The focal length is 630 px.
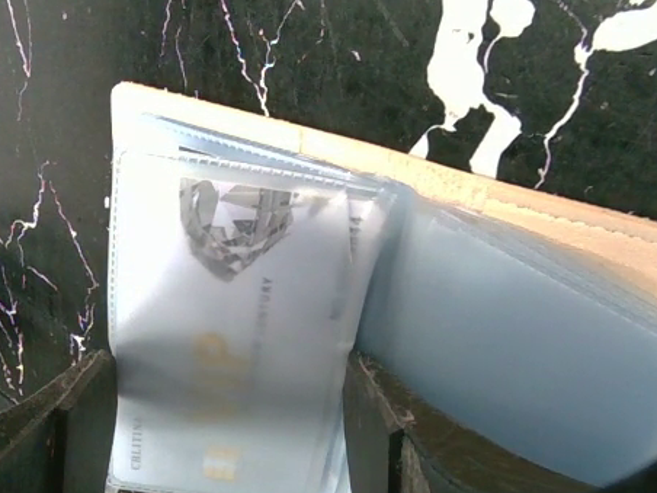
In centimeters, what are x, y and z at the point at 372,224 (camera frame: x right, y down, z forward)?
(0.8, -0.4, 12.9)

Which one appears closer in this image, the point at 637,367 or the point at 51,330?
the point at 637,367

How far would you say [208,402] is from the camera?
0.146 meters

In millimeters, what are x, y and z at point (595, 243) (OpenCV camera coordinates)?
(47, 0, 117)

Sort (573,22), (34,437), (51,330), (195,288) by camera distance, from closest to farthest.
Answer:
(34,437), (573,22), (195,288), (51,330)

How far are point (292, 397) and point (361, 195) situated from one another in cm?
5.1

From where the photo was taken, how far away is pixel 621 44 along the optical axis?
0.109m

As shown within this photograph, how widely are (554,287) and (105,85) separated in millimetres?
128

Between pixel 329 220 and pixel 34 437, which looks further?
pixel 329 220

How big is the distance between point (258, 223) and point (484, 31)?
0.055m

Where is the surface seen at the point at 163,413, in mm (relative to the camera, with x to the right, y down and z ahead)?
(-40, 40, 147)

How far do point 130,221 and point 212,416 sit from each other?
51 mm

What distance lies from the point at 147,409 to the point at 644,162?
0.115 meters

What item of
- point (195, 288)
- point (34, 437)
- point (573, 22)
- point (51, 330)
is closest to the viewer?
point (34, 437)

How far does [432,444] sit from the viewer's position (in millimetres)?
88

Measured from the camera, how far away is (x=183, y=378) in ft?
0.470

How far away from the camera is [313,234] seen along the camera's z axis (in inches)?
5.15

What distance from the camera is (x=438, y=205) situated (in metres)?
0.126

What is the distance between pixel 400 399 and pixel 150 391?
0.065 meters

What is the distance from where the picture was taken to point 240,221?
5.13 inches

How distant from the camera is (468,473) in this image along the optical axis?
0.250 ft

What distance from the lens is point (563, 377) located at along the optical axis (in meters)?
0.111
